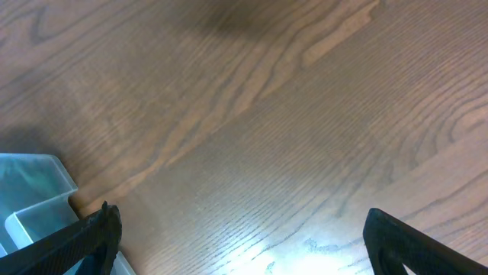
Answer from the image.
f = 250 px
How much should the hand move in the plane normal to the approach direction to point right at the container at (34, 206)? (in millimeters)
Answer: Left 230 millimetres, then down 112 millimetres.
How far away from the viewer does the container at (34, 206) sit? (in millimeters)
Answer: Roughly 271 millimetres.
